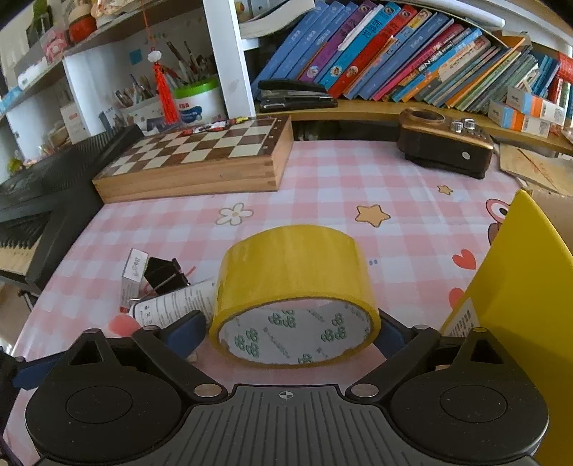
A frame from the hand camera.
<question>How far does the brown radio at (x=444, y=143) sit from the yellow tape roll at (x=294, y=265)? Report lengths in millimetres. Digits only.</question>
<answer>294</answer>
<question>Tell me how far into the scene the yellow tape roll at (x=294, y=265) sits, measured from the camera. Report lengths in millimetres. Digits only.</question>
<answer>104</answer>
<question>Is pixel (x=386, y=92) more distant from the camera than 200 millimetres?</question>
<answer>yes</answer>
<question>For this image, determine the depth of the chessboard case at (x=201, y=158). Report lengths in millimetres. Digits only.</question>
<answer>289</answer>
<question>Of pixel (x=127, y=234) and pixel (x=375, y=327), which lies nearer to the camera?</question>
<answer>pixel (x=375, y=327)</answer>
<question>Where along the depth axis is the brown radio at (x=444, y=143), counting from the camera? Report lengths in millimetres. Digits only.</question>
<answer>276</answer>
<question>Looking at this photo, what's the depth of pixel (x=117, y=230)? Report lengths in millimetres. Digits only.</question>
<answer>293</answer>
<question>Give me the range from the camera to pixel (x=284, y=172). Report lengths in millimetres. Digits only.</question>
<answer>328</answer>
